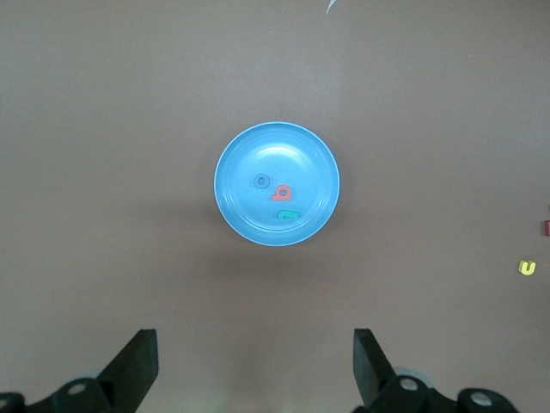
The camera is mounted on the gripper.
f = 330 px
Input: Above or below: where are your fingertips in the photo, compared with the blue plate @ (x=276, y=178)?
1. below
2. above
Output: 1.
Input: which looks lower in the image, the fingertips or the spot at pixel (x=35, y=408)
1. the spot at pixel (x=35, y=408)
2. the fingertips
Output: 1.
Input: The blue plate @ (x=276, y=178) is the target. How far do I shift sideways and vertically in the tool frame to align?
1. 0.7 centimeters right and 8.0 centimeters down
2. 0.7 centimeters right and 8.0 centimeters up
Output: 2.
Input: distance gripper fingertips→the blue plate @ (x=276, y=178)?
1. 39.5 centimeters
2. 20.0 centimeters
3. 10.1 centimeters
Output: 1.
